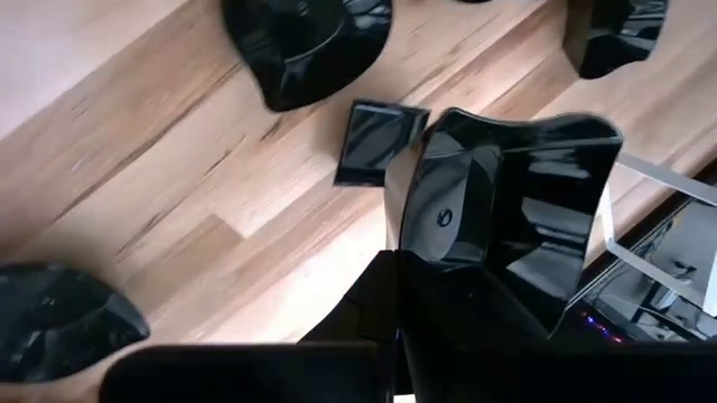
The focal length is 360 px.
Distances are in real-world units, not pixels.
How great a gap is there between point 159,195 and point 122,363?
8.40 inches

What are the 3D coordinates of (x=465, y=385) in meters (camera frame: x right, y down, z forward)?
(0.015, 0.027, 0.053)

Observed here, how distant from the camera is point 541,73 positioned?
0.315 metres

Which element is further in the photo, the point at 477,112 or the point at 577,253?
the point at 477,112

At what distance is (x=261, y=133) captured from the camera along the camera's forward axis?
0.231m

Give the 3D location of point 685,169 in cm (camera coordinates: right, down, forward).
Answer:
(49.2, -4.9, 55.2)

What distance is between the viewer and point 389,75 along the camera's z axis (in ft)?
0.823

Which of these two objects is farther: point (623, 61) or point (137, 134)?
point (623, 61)

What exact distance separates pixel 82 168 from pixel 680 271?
2.145 feet

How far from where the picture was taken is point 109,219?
0.703 feet

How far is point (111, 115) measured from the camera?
0.619ft

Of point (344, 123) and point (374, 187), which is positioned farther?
point (374, 187)

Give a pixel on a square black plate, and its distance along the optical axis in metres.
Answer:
[505,202], 0.129 metres

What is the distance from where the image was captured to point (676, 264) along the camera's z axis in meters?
0.494

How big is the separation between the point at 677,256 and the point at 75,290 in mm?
674

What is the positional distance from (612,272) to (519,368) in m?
0.605

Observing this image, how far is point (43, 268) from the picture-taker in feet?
0.683

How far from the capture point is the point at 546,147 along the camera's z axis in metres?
0.125
